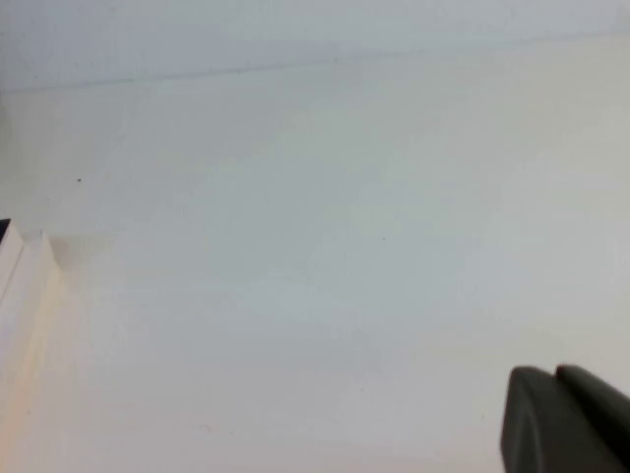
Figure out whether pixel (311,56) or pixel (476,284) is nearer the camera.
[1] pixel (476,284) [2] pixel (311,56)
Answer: [1] pixel (476,284)
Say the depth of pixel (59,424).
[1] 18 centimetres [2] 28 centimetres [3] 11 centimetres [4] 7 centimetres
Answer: [2] 28 centimetres
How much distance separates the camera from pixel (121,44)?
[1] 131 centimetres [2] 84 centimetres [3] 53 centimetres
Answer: [3] 53 centimetres
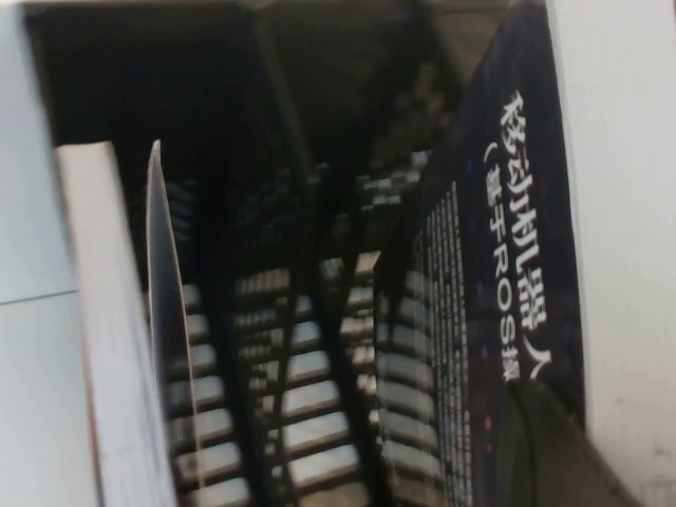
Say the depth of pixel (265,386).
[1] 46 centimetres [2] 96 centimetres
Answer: [1] 46 centimetres
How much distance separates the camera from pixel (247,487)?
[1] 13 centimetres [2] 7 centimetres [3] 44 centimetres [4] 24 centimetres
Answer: [3] 44 centimetres
